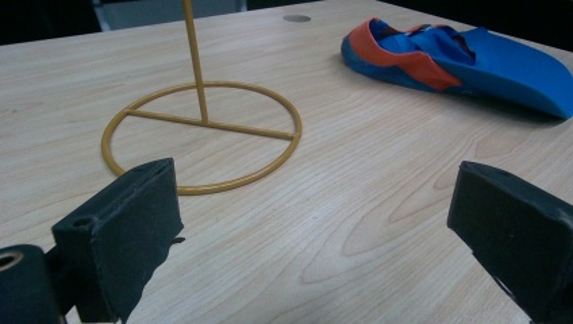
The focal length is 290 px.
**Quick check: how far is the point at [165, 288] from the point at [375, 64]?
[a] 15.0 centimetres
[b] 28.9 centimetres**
b

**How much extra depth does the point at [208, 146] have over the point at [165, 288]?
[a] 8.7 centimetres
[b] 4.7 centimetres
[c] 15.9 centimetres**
a

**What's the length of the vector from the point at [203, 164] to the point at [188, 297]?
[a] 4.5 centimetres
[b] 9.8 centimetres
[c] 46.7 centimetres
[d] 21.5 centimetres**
b

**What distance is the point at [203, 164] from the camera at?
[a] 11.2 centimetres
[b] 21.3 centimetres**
b

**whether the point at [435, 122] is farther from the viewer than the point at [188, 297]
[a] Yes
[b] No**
a

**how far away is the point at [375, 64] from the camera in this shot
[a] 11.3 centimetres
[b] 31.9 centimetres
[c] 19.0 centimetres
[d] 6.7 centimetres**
b

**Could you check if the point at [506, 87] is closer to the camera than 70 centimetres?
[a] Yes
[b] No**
a

